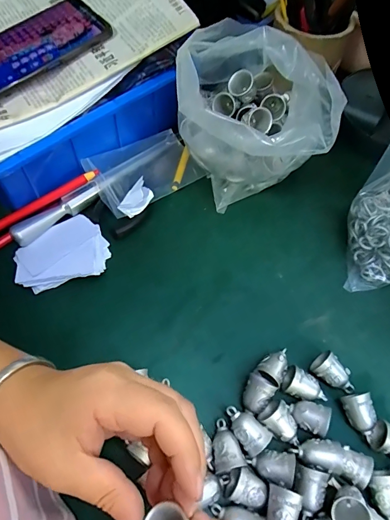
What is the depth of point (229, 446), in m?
0.27
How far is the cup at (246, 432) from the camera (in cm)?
28.5
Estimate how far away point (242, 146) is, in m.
0.29
